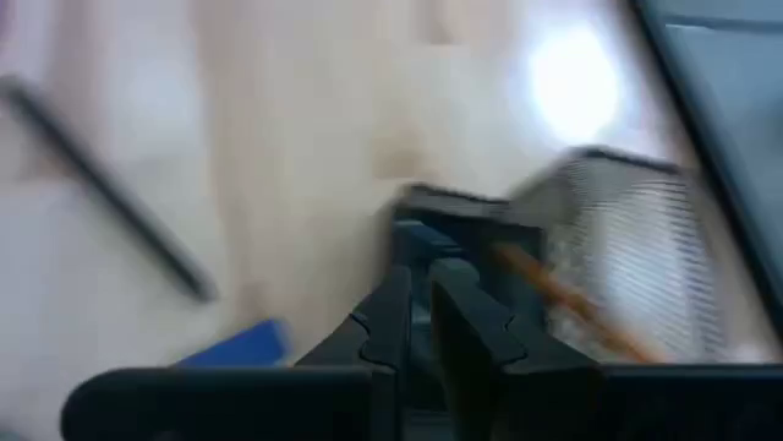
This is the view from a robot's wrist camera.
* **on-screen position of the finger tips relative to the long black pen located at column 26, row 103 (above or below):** below
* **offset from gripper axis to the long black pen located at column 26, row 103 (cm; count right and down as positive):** -18.7, -4.1
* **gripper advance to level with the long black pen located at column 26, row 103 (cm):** 10.4
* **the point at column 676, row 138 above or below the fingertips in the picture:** above
